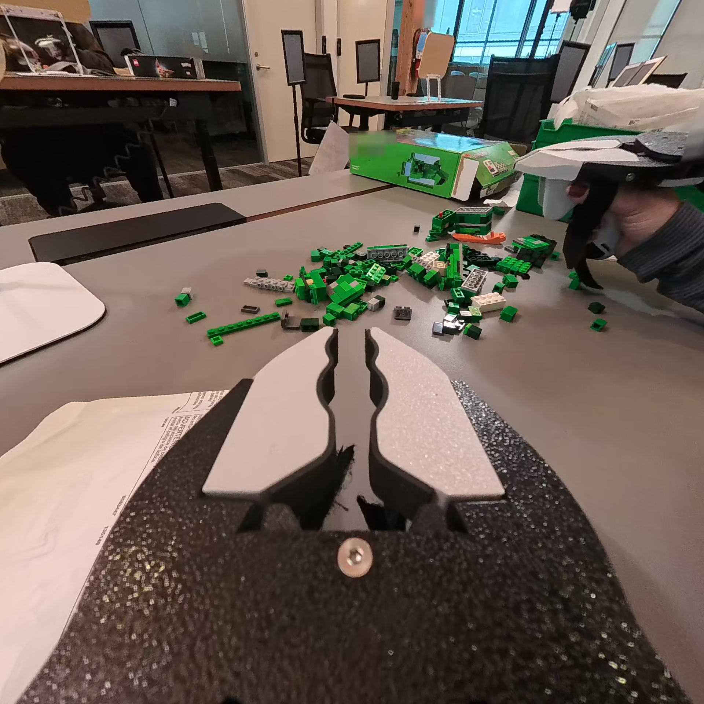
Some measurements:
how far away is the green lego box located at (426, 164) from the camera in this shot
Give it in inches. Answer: 22.3in
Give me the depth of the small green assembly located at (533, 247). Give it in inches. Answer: 14.6in
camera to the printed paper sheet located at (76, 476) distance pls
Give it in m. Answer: 0.142m
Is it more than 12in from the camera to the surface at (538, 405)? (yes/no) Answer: no
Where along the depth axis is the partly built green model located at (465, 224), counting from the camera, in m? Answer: 0.430m
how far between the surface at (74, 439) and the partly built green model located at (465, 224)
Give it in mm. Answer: 476mm
